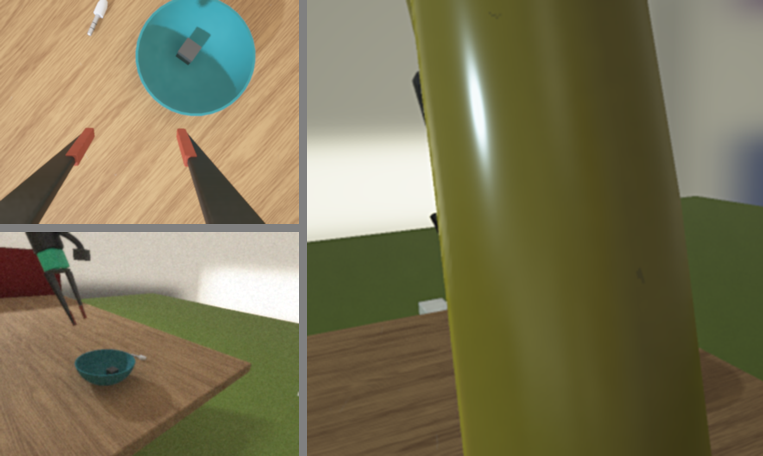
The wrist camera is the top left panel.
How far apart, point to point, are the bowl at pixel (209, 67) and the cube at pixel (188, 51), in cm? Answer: 4 cm
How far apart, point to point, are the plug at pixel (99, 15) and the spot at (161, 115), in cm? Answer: 16 cm
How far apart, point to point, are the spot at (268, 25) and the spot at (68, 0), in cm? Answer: 28 cm
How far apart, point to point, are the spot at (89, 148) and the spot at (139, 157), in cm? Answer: 7 cm
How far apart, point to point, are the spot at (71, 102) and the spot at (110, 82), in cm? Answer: 6 cm
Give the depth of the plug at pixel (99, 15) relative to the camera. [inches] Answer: 10 in
